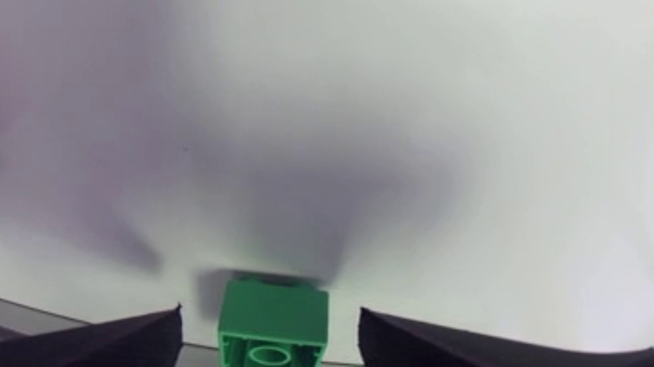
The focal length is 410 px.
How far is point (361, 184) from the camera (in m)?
0.101
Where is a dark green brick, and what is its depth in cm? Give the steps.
Location: (269, 328)
Edges: (216, 321), (327, 334)
Size in pixels = √((327 − 216)² + (334 − 321)²) = 112 px
True size ≈ 3.3 cm
Depth = focal length × true size / size in pixels = 410 × 3.3 / 112 = 12.1 cm
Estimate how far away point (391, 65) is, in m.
0.078
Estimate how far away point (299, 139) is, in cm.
9.4
